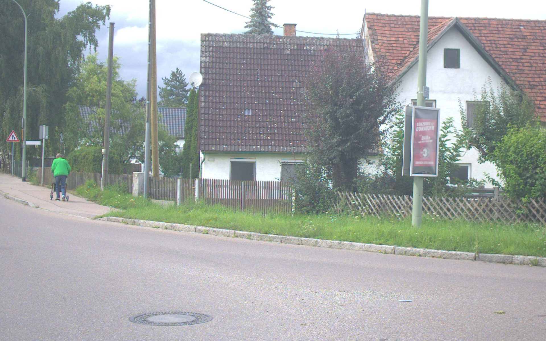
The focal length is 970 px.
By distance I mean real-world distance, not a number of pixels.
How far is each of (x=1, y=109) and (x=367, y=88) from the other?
5074cm

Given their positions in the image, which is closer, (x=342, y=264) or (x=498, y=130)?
(x=342, y=264)

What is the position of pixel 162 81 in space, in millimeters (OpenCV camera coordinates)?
(-3954, -3074, 35402)

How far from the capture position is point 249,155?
39409mm

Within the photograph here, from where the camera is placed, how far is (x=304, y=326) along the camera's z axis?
8.80 metres

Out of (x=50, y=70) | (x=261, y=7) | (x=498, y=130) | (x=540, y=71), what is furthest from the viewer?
(x=50, y=70)

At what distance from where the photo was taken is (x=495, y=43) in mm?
43018

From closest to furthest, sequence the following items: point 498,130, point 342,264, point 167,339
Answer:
point 167,339 → point 342,264 → point 498,130

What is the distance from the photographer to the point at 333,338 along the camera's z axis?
27.3ft

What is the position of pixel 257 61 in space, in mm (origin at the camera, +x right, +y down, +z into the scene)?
(-607, -4569, 42378)

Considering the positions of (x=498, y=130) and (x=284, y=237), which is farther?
(x=498, y=130)

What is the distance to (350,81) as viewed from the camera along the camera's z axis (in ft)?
83.0

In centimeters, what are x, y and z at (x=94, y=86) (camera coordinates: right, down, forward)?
(-1177, -532, 6506)

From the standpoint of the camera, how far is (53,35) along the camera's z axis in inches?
2674

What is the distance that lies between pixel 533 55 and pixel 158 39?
1739 cm

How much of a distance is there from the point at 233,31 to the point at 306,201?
722 inches

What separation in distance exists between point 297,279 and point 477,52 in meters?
29.8

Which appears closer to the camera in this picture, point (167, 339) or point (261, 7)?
point (167, 339)

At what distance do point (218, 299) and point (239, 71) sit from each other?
31.8 metres

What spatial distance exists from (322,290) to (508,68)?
99.8 feet

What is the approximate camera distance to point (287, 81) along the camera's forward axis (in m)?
41.7

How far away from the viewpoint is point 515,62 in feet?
138

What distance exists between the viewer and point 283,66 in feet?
139
